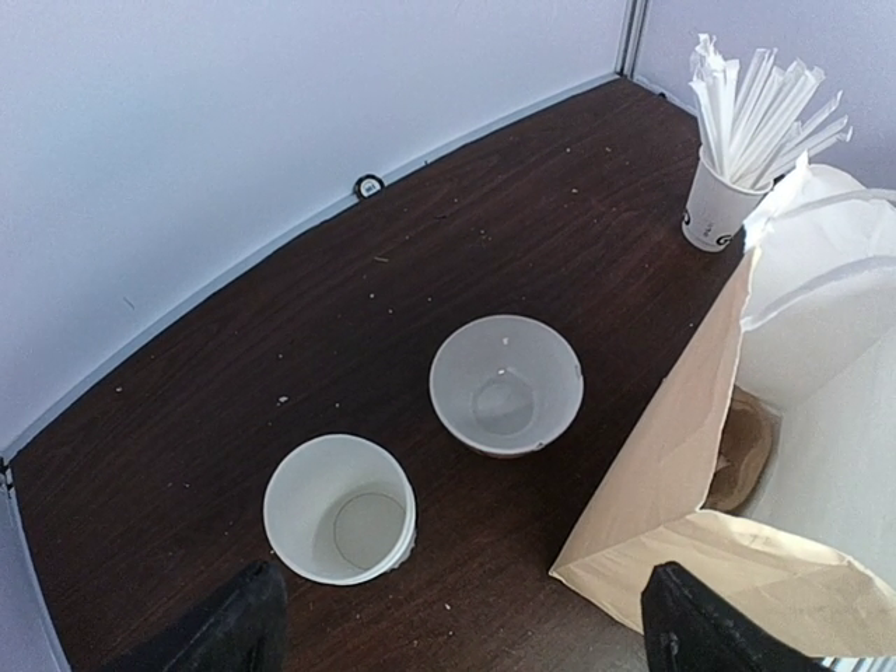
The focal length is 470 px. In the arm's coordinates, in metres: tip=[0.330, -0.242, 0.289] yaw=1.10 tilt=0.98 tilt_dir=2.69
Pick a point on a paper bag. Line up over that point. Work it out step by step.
Paper bag: at (807, 342)
Spot straight below the gripper: (475, 607)
Offset right in the image ≈ 0.237 m
Offset up in the image ≈ 0.144 m
Image right, in the arm's axes = (cos(yaw), sin(yaw)) = (cos(1.10), sin(1.10)) = (0.454, 0.891)
Image up, in the arm's axes = (-sin(yaw), cos(yaw)) = (-0.891, 0.454)
Move = offset right · image right + offset up · image up = 0.237 · (0.454, 0.891) + 0.144 · (-0.891, 0.454) = (-0.021, 0.277) m
Goal = tip + move = (0.330, -0.242) + (-0.021, 0.277) = (0.309, 0.035) m
Distance to move = √((-0.021)² + 0.277²) = 0.278 m
Lined up already (within 0.02 m)? 0.278 ≥ 0.02, so no
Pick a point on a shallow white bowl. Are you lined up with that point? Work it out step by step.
Shallow white bowl: at (506, 374)
Spot straight below the gripper: (475, 607)
Offset right in the image ≈ 0.028 m
Offset up in the image ≈ 0.193 m
Image right, in the arm's axes = (cos(yaw), sin(yaw)) = (cos(1.10), sin(1.10)) = (0.454, 0.891)
Image up, in the arm's axes = (-sin(yaw), cos(yaw)) = (-0.891, 0.454)
Move = offset right · image right + offset up · image up = 0.028 · (0.454, 0.891) + 0.193 · (-0.891, 0.454) = (-0.159, 0.113) m
Goal = tip + move = (0.330, -0.242) + (-0.159, 0.113) = (0.171, -0.129) m
Distance to move = √((-0.159)² + 0.113²) = 0.195 m
Lined up (within 0.02 m)? 0.195 ≥ 0.02, so no
